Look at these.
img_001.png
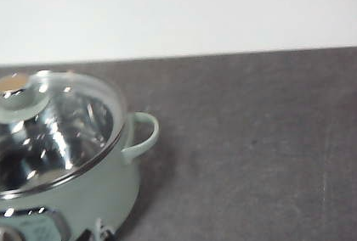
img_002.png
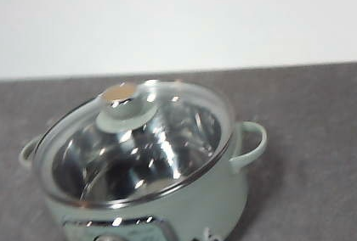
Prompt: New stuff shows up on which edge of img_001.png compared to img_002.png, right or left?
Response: right

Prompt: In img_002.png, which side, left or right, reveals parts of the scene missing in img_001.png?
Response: left

